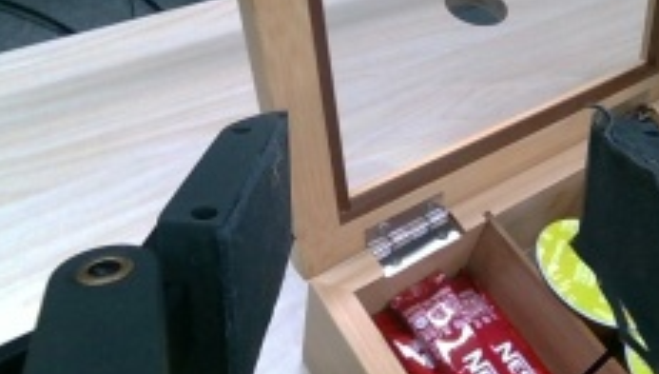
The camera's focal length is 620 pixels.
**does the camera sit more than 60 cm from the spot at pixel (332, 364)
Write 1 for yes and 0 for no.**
0

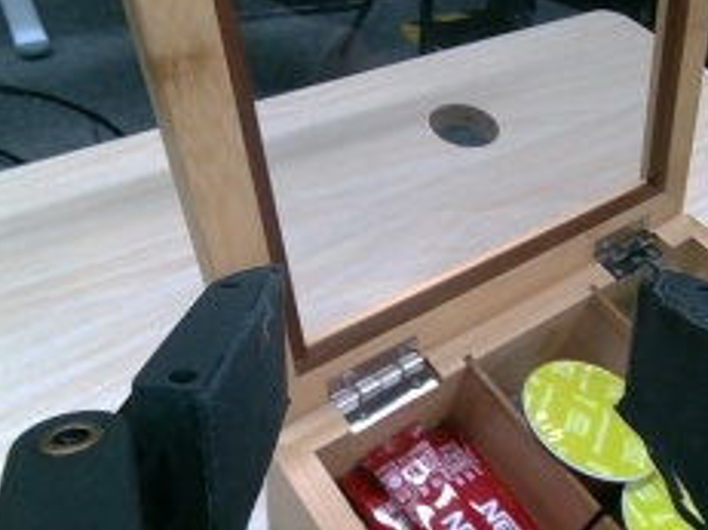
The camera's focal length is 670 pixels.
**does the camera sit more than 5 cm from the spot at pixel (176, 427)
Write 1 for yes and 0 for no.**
1

